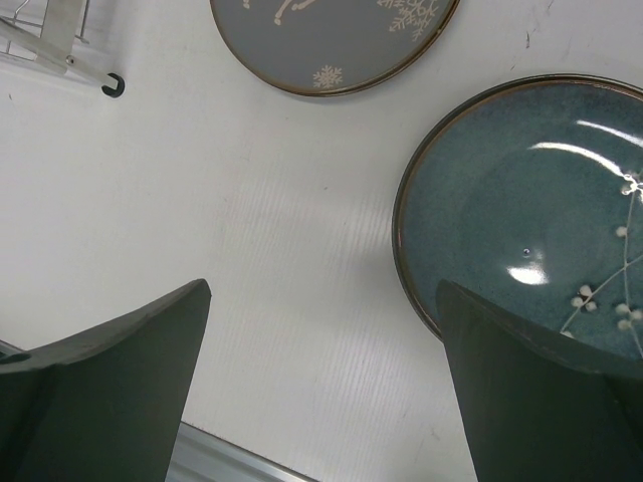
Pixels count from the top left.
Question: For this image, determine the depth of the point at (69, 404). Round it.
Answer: roughly 7 cm

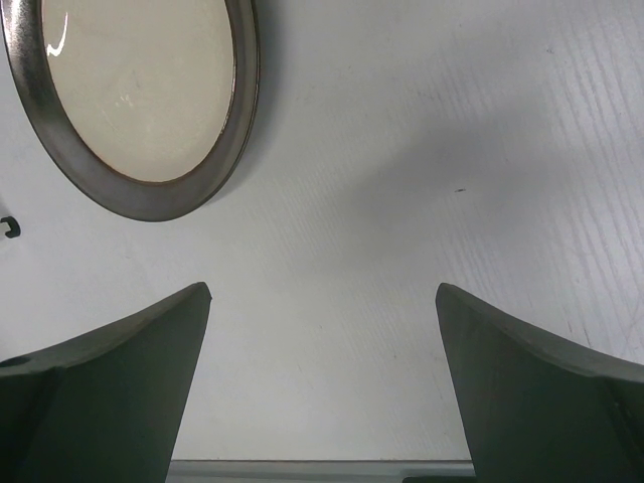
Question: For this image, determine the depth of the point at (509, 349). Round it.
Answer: roughly 9 cm

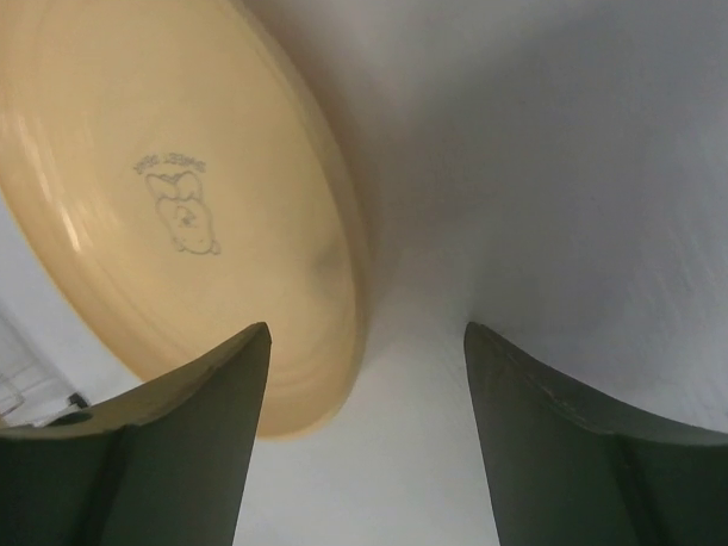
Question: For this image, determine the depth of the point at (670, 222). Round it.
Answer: roughly 11 cm

